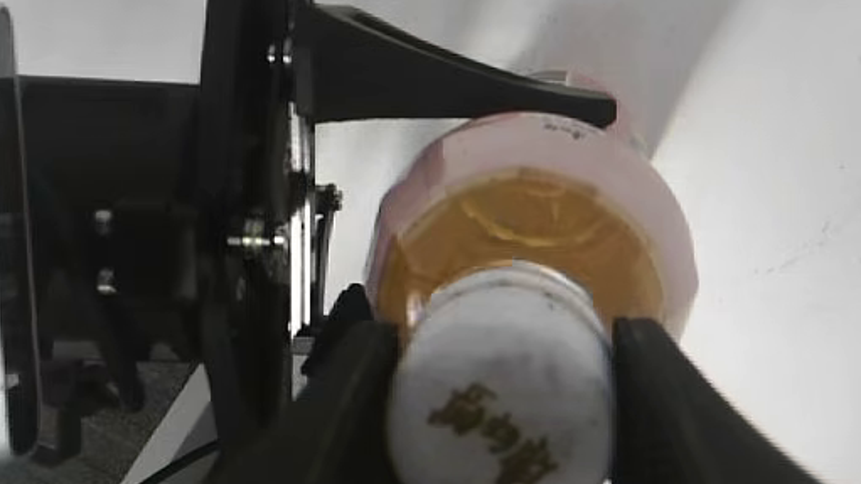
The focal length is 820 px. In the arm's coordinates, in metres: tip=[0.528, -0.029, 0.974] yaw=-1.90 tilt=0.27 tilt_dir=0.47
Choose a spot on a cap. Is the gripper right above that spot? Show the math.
Cap: at (499, 422)
Spot straight below the gripper: (508, 382)
Gap right in the image ≈ 0.003 m
Gap up in the image ≈ 0.004 m
Image right, in the arm's axes = (cos(yaw), sin(yaw)) = (cos(-1.90), sin(-1.90)) = (-0.323, -0.946)
Image up, in the arm's axes = (-sin(yaw), cos(yaw)) = (0.946, -0.323)
Move = gap right × image right + gap up × image up = 0.003 × (-0.323, -0.946) + 0.004 × (0.946, -0.323) = (0.003, -0.004) m
Goal = tip + move = (0.528, -0.029) + (0.003, -0.004) = (0.531, -0.033) m
Distance to move = √(0.003² + (-0.004)²) = 0.005 m
Lined up (within 0.02 m)? 0.005 < 0.02, so yes
